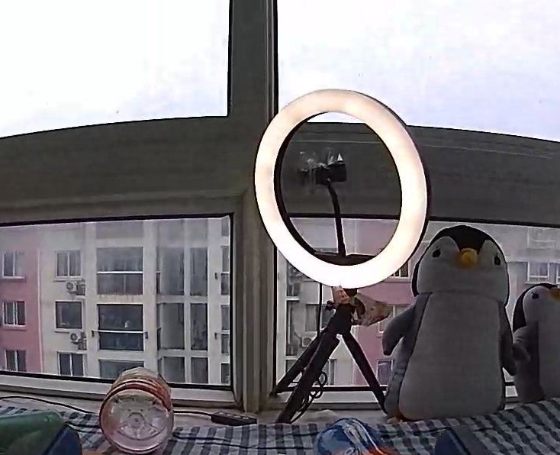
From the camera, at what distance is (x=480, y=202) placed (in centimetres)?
72.3

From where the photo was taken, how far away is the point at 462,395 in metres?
0.598

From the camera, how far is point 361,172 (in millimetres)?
695

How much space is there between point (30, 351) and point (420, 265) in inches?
27.80

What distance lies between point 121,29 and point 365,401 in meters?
0.774

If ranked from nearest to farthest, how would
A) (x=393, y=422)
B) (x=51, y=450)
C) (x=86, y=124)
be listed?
(x=51, y=450)
(x=393, y=422)
(x=86, y=124)

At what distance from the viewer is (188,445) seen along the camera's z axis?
50.6cm

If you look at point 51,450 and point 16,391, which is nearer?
point 51,450

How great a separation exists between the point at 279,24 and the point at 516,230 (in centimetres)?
55.5

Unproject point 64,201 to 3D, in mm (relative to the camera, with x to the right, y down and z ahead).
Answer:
(-359, -51, 733)

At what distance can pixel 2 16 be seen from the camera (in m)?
0.801

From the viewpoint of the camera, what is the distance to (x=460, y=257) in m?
0.643

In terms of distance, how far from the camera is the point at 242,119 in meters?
0.742

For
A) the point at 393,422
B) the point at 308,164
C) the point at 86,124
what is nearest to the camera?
the point at 393,422

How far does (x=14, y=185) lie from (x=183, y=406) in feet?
1.595

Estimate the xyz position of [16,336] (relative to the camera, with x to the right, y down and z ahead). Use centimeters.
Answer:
(-50.0, 19.3, 77.6)

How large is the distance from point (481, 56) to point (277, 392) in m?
0.720

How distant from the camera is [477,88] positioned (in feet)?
2.619

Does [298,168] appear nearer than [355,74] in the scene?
Yes

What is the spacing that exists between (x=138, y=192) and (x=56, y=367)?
365 mm

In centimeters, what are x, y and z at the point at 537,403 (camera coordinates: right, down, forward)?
(36.9, 23.3, 56.0)

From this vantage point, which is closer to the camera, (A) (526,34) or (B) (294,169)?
(B) (294,169)

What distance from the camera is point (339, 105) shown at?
56.0cm
